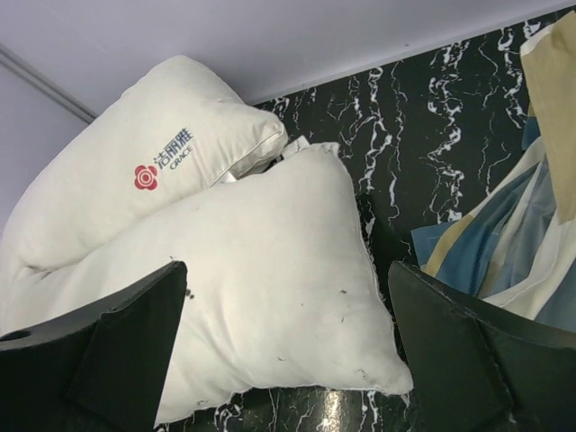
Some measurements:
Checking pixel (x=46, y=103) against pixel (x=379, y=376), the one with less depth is pixel (x=379, y=376).
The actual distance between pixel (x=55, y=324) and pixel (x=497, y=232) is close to 19 inches.
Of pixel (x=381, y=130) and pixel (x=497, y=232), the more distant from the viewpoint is pixel (x=381, y=130).
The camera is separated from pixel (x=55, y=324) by 3 inches.
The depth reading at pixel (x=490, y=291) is 16 inches.
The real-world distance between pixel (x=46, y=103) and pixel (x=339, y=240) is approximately 34 inches.
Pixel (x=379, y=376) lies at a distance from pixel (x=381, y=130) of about 16 inches.
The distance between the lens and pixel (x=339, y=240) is 17 inches.
